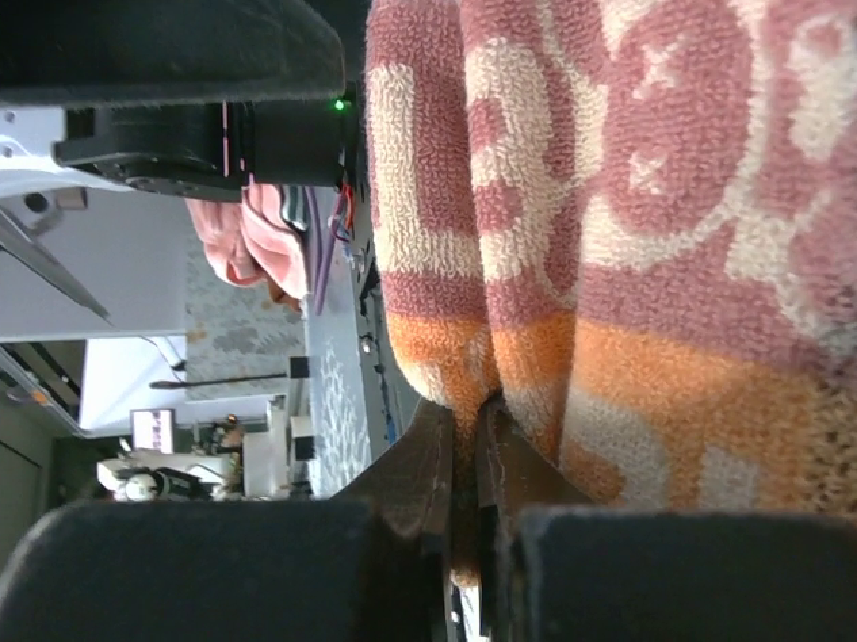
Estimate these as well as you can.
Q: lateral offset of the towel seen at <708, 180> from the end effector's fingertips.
right: 0.033m
